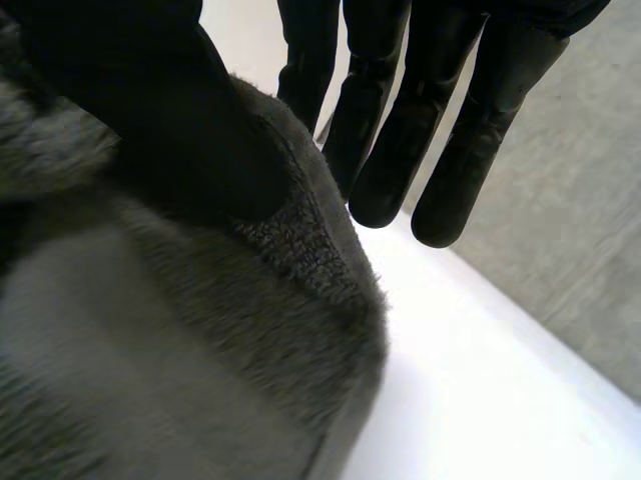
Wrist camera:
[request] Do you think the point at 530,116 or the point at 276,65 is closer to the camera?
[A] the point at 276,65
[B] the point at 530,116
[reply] B
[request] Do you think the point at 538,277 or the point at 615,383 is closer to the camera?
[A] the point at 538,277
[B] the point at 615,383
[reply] B
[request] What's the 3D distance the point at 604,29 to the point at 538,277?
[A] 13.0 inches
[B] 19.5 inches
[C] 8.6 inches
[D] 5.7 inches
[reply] A
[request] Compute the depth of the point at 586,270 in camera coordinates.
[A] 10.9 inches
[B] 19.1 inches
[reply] B
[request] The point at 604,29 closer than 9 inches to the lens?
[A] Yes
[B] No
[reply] B
